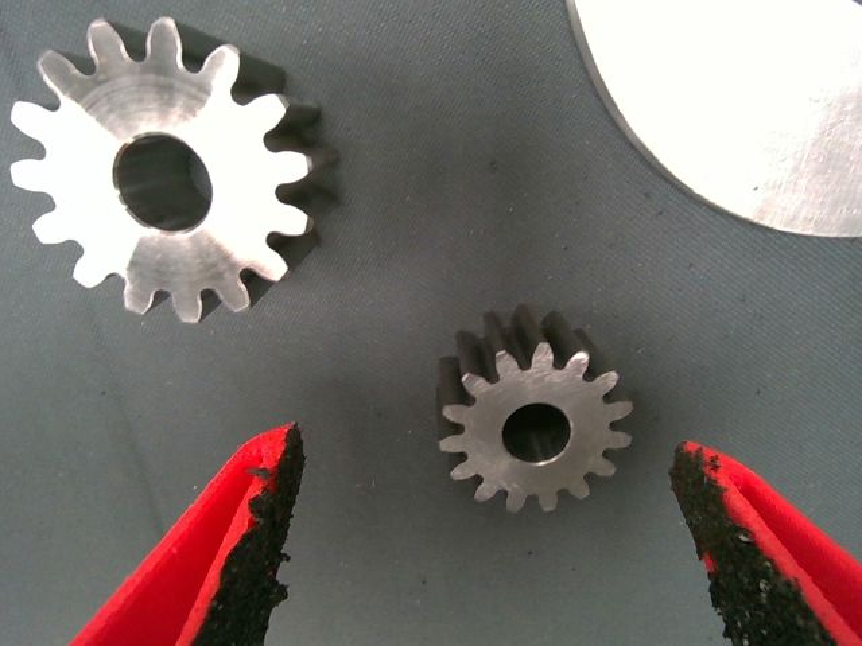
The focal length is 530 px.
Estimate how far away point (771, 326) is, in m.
0.14
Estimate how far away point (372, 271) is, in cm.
12.6
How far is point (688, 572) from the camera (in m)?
0.17
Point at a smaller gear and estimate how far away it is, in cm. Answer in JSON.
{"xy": [538, 428], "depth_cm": 12.5}
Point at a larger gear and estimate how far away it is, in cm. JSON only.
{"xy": [162, 182], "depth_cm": 9.6}
